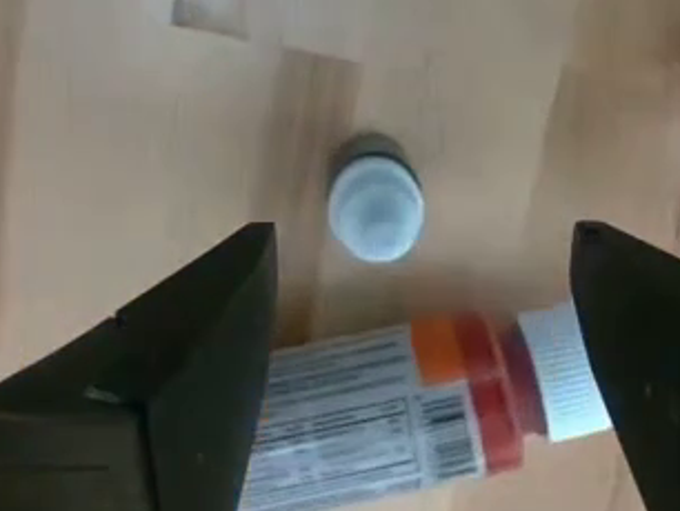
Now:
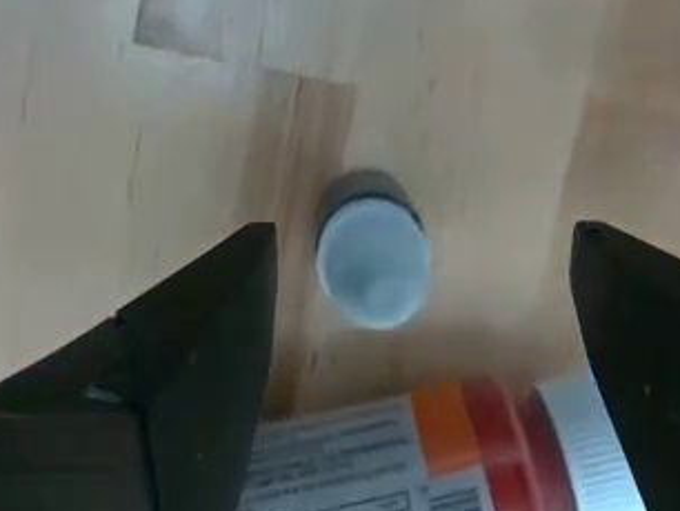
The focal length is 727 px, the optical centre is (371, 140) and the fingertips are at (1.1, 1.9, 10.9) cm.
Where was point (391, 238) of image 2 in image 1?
[391, 191]
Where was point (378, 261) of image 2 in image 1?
[380, 209]
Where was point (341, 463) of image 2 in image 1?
[350, 375]
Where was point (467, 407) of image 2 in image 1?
[457, 337]
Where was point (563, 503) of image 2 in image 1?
[533, 409]
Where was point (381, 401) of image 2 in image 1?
[384, 328]
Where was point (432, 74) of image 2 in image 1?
[428, 51]
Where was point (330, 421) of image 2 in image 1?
[340, 343]
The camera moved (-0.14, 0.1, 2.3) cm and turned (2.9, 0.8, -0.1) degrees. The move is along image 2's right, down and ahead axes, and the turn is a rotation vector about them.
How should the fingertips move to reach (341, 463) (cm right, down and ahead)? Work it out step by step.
Match in image 1: (350, 375)
Lens distortion: small
Corrected for the turn = (350, 375) rotated by (-2.9, -0.8, 0.1) degrees = (339, 416)
Parallax in y = 416 − 463 = -47 px
Pixels from centre = 416 − 140 = 276 px
Depth = (focal length × move down − pixels from centre × move ahead) / parallax = (727 × 0.1 − 276 × 2.3) / (-47) = (72.7 − 634.8) / (-47) = -562.1 / (-47) = 12.0 cm
Right of the camera = (x − centre x) × depth / focal length = (341 − 371) × 12.0 / 727 = -0.5 cm
Down from the camera = (y − centre y) × depth / focal length = (463 − 140) × 12.0 / 727 = 5.3 cm
From the fingertips = (right, down, depth) − fingertips = (-0.5, 5.3, 12.0) − (1.1, 1.9, 10.9) = (-1.6, 3.4, 1.1) cm
Is that point where the fingertips would close? no
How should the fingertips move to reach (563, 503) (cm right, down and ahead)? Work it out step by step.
Match in image 1: (533, 409)
Lens distortion: small
Corrected for the turn = (533, 409) rotated by (-2.9, -0.8, 0.1) degrees = (525, 451)
Parallax in y = 451 − 503 = -52 px
Pixels from centre = 451 − 140 = 311 px
Depth = (focal length × move down − pixels from centre × move ahead) / parallax = (727 × 0.1 − 311 × 2.3) / (-52) = (72.7 − 715.3) / (-52) = -642.6 / (-52) = 12.4 cm
Right of the camera = (x − centre x) × depth / focal length = (563 − 371) × 12.4 / 727 = 3.3 cm
Down from the camera = (y − centre y) × depth / focal length = (503 − 140) × 12.4 / 727 = 6.2 cm
From the fingertips = (right, down, depth) − fingertips = (3.3, 6.2, 12.4) − (1.1, 1.9, 10.9) = (2.2, 4.3, 1.5) cm
Is that point where the fingertips would close? no
